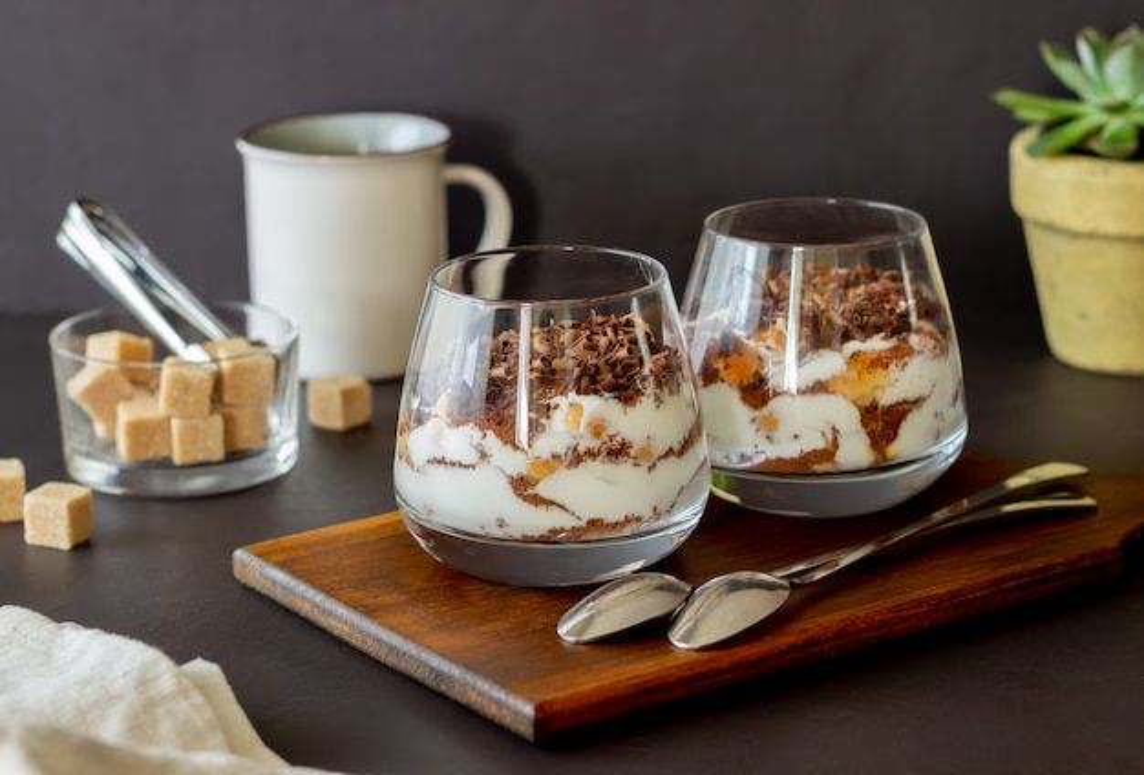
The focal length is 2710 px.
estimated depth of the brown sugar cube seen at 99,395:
853 millimetres
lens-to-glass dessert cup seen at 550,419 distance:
711 millimetres
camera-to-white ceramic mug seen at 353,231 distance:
954 millimetres
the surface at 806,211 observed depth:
824 millimetres
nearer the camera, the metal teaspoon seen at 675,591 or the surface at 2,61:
the metal teaspoon seen at 675,591
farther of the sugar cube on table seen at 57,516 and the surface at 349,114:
the surface at 349,114
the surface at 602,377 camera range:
713 millimetres
